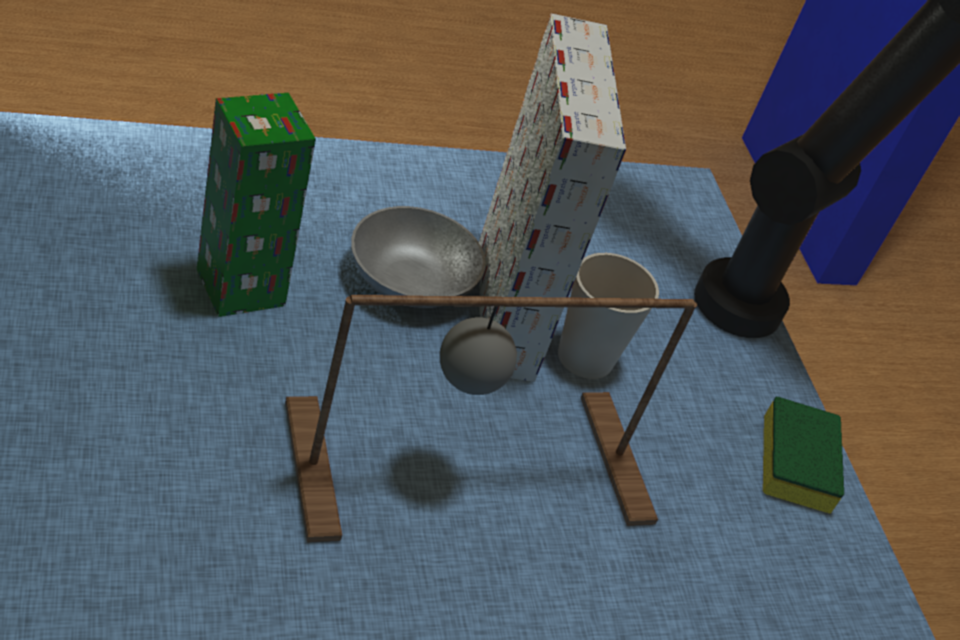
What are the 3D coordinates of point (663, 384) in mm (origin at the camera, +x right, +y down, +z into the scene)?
(195, 68, 1341)

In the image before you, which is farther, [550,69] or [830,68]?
[830,68]

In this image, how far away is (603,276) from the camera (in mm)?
1311

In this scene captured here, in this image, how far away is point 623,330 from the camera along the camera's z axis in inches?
49.63

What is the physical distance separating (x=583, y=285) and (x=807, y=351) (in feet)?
4.923

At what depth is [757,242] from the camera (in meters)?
1.368

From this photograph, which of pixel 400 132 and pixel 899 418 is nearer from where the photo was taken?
pixel 899 418

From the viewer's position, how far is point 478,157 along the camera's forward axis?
155.1cm

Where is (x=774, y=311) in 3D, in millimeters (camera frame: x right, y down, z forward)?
(330, -10, 1417)

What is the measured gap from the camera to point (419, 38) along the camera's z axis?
319.9 centimetres

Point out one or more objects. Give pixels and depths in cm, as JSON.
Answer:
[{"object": "ball", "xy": [478, 356], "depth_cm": 105.3}, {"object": "bowl", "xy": [416, 253], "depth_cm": 138.8}]

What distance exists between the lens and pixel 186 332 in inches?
48.54

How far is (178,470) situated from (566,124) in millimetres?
456

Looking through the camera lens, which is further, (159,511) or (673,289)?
(673,289)

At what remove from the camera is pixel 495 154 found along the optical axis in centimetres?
156.4

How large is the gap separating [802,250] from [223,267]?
1.977 metres

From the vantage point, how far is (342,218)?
1.409 metres

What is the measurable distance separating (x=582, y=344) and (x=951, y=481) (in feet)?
4.932
